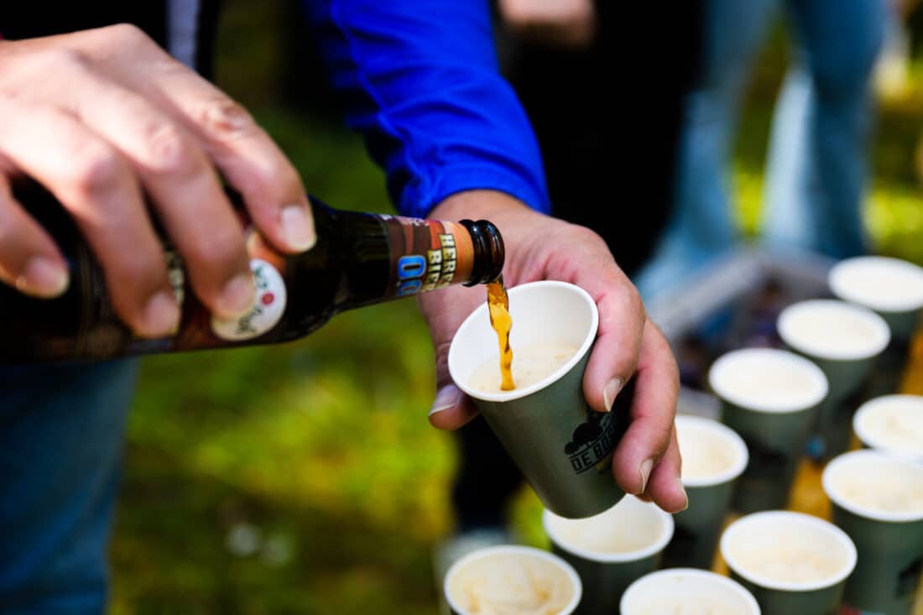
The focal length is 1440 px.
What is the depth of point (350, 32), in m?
0.67
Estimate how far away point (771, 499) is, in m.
0.65
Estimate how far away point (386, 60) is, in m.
0.66
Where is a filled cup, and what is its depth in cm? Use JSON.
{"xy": [544, 395], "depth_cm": 51.6}
